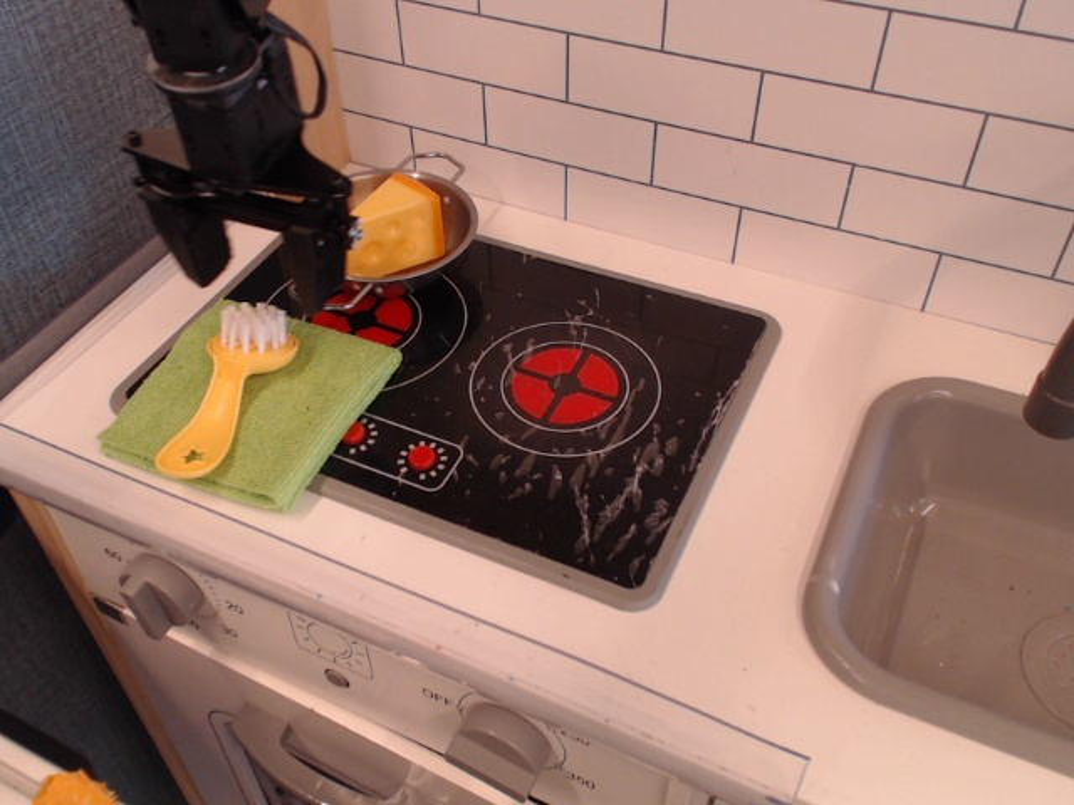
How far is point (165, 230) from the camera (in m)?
0.434
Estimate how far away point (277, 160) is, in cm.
41.2
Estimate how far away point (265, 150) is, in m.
0.405
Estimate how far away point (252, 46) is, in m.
0.383
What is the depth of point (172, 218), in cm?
42.7
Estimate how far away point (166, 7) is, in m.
0.350
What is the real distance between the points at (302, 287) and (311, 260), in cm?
1.9
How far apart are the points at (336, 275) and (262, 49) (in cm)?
10.4
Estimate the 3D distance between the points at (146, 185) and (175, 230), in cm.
2.1
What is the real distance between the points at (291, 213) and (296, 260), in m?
0.019
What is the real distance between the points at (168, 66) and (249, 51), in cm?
3.0
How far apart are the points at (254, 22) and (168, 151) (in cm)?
7.9
